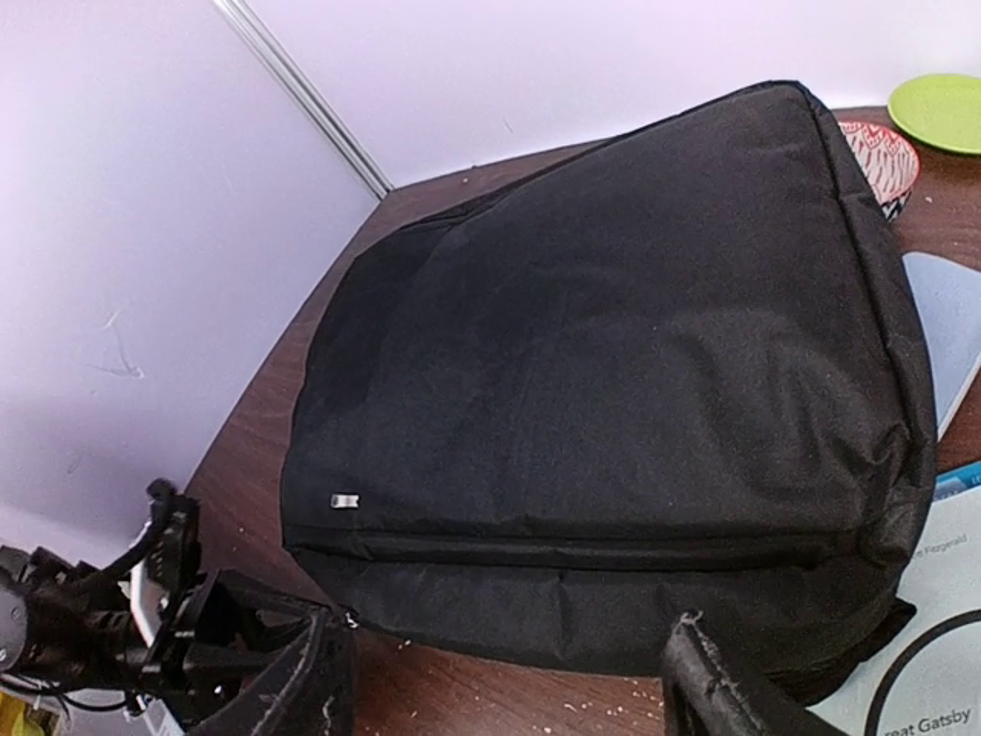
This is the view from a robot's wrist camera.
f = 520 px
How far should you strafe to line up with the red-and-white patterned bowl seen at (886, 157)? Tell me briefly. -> About 11.6 inches to the right.
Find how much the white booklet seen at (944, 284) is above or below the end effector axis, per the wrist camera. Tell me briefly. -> 1.7 inches up.
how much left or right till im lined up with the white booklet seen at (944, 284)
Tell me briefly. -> My estimate is 9.9 inches to the right.
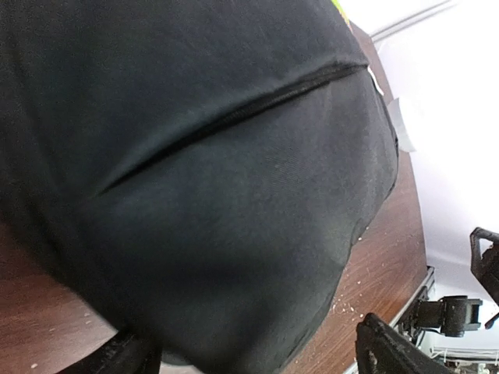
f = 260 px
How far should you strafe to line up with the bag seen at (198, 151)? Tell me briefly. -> About 0.8 inches to the left.
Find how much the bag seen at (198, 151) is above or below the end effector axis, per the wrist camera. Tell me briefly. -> 2.5 inches up.
